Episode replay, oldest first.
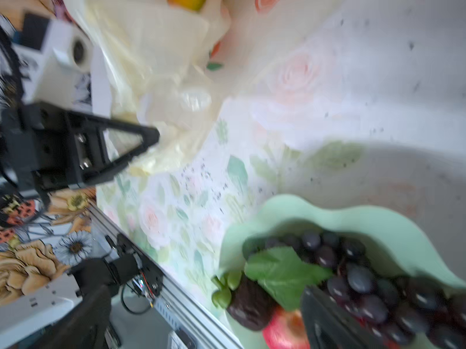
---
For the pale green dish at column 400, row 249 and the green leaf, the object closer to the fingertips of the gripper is the pale green dish.
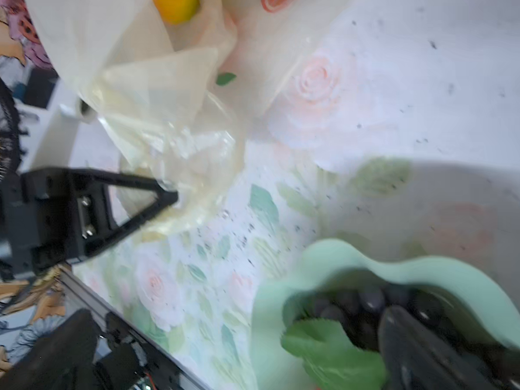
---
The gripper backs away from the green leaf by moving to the left.
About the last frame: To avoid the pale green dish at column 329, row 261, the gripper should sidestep left.
